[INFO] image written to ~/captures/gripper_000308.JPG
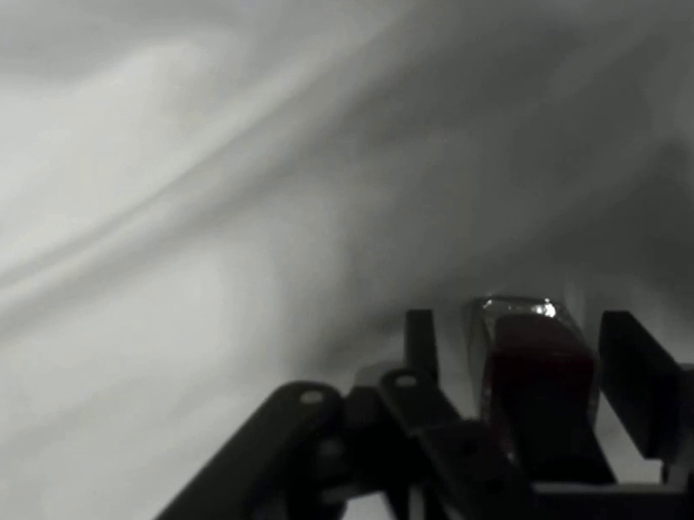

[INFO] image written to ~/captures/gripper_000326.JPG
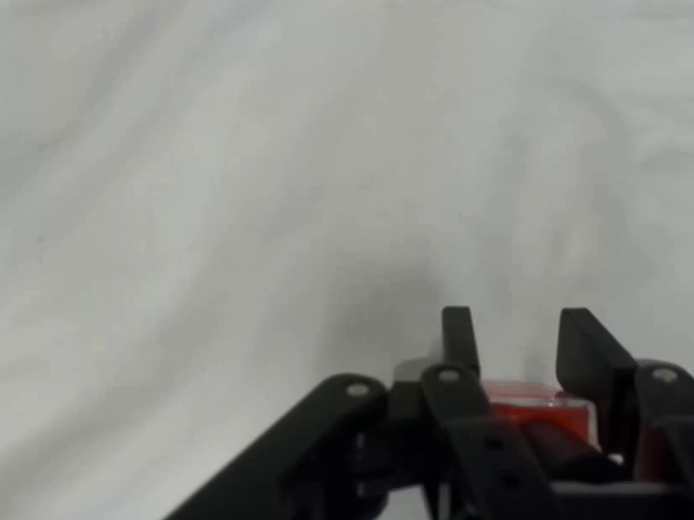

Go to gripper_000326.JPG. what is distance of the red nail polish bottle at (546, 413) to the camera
13.3 cm
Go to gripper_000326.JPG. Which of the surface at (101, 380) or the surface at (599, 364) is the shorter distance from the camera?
the surface at (599, 364)
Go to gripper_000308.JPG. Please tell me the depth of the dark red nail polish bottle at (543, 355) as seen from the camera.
13.5 cm
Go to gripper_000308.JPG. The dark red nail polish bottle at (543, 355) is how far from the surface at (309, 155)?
8.4 cm
